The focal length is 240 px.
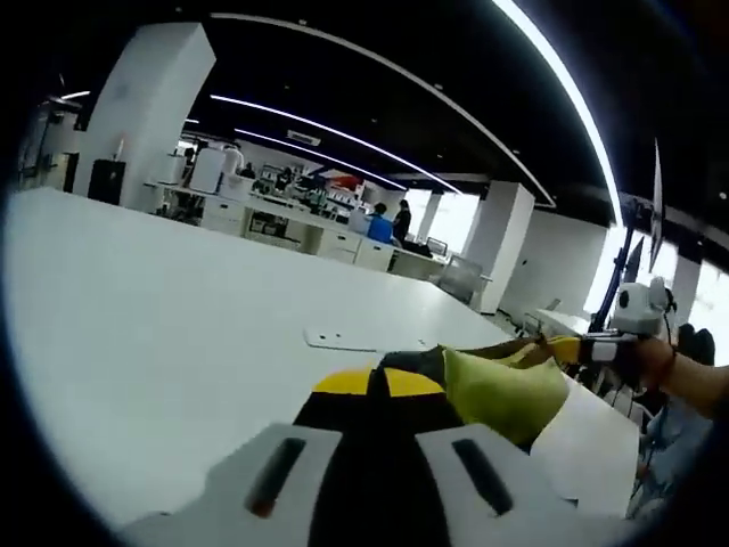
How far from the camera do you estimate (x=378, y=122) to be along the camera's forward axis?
378.3 cm

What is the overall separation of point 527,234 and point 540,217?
0.515 m

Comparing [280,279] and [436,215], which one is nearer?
[280,279]

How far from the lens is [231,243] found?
0.703m

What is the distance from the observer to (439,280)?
9.705ft

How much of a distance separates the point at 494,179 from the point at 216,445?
5.417 metres

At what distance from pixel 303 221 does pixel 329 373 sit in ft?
6.645

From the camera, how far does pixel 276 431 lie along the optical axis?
5.8 centimetres

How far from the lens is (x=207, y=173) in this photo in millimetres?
1573

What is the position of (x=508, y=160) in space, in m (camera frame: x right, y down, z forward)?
(2.266, -1.834, 3.320)

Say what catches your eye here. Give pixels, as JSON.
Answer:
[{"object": "garment", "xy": [501, 388]}, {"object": "white table", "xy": [171, 342]}]

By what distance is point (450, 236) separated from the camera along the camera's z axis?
224.53 inches

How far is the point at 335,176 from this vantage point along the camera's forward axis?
5.656 meters

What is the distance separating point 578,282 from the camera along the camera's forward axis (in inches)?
134.41

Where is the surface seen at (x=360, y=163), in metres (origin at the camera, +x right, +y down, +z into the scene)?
(-0.391, -2.846, 6.096)

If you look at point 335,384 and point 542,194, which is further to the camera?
point 542,194

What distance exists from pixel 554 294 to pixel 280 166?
715.3 cm

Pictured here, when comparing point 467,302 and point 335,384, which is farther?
point 467,302
